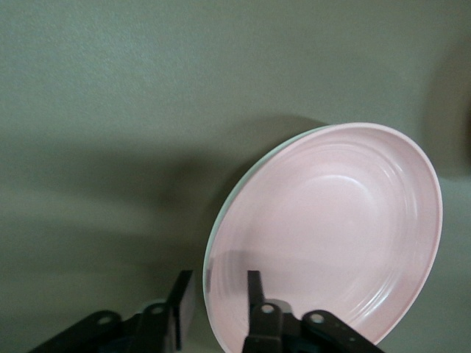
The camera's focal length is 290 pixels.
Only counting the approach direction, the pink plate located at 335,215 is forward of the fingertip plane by 0.061m.
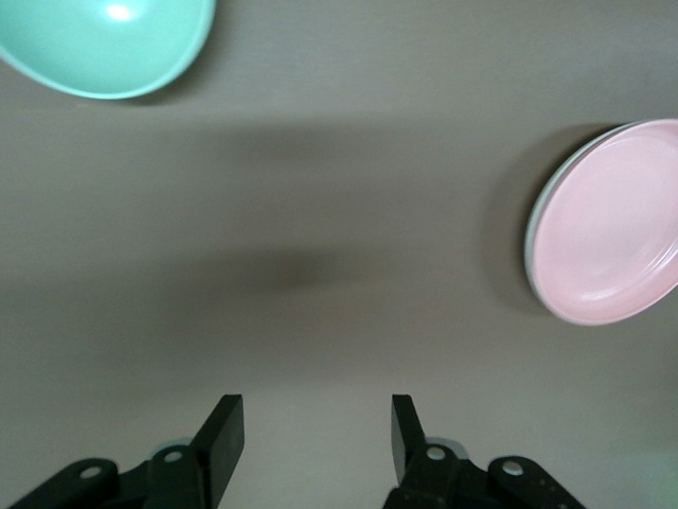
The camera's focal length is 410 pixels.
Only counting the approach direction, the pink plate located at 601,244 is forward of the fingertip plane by 0.247m.
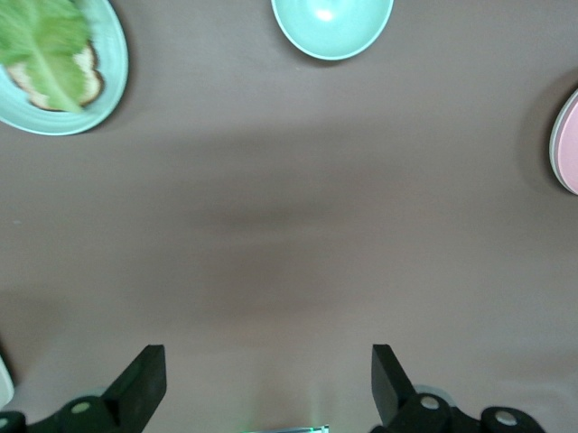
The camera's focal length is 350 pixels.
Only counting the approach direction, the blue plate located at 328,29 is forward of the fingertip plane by 0.282m.
